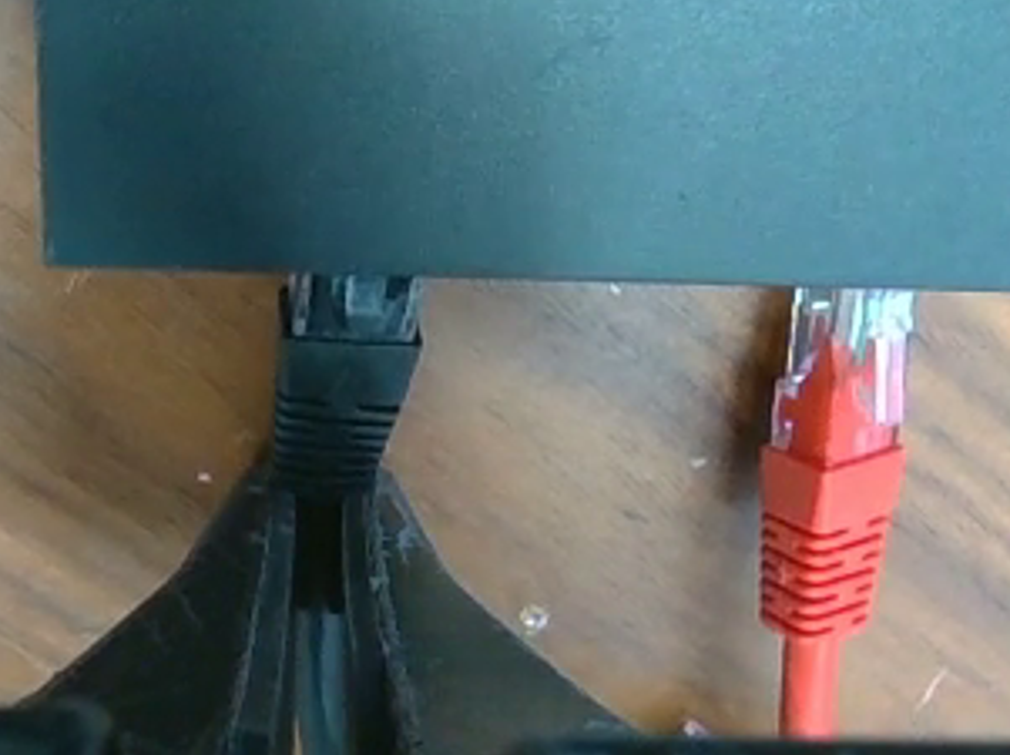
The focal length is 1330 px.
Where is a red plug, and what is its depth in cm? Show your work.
Location: (833, 461)
Endpoints: (763, 508), (890, 516)
Size in the image = √((890 - 763)² + (516 - 508)²) = 127 px
Physical size ≈ 1.3 cm
Distance = focal length · physical size / size in the image = 1330 · 1.3 / 127 = 13.6 cm
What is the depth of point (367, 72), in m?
0.102
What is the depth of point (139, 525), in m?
0.152
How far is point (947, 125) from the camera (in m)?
0.107
